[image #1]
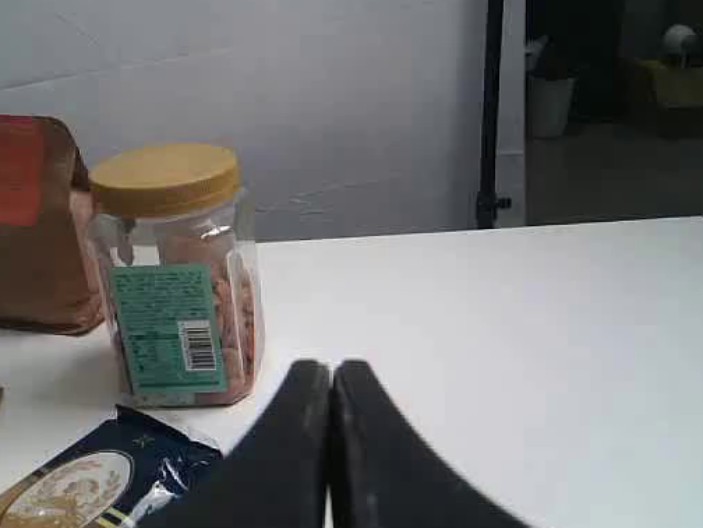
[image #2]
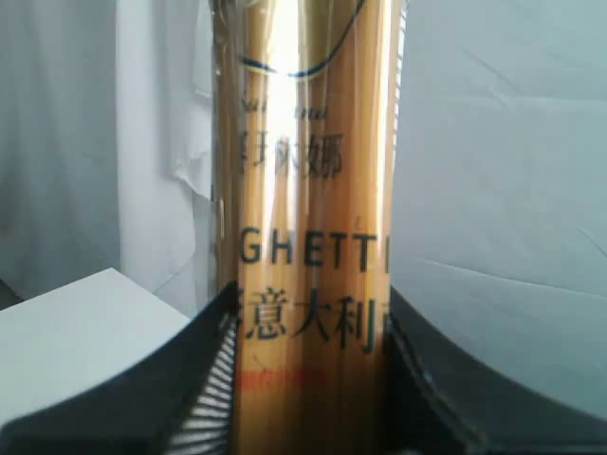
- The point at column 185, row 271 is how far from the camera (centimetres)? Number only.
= 119.9
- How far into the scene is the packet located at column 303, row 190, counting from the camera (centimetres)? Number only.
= 10.1
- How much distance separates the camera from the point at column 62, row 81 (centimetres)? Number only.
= 125.0
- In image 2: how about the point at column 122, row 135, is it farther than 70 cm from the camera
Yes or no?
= Yes.
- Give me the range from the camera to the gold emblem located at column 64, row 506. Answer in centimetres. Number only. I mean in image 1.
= 35.9
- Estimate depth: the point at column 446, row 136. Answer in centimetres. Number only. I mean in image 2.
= 65.5
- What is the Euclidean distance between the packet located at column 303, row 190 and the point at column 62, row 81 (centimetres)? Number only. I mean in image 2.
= 135.4
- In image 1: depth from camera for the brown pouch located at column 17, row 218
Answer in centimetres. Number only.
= 54.5
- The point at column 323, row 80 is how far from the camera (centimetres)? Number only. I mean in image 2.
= 9.8
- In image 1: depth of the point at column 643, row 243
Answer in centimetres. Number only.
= 67.0
